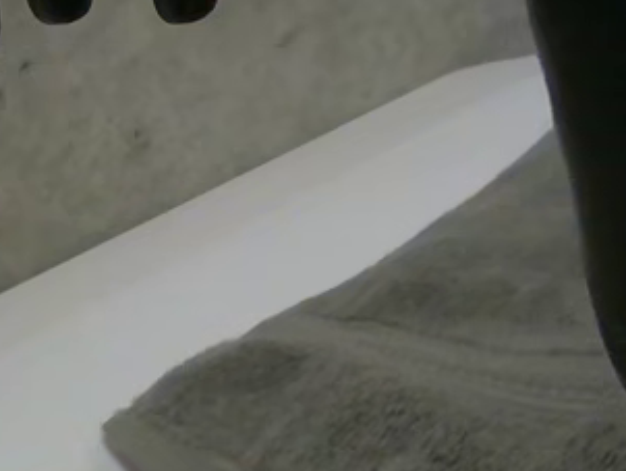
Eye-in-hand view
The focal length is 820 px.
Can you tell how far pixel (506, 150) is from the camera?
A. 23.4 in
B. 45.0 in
A. 23.4 in
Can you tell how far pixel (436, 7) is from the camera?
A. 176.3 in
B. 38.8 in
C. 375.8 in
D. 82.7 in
B. 38.8 in
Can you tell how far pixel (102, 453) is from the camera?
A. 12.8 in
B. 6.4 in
A. 12.8 in
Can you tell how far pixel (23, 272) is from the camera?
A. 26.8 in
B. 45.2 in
A. 26.8 in
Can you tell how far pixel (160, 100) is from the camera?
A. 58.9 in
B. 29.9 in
B. 29.9 in
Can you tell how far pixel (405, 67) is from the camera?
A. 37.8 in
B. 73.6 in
A. 37.8 in
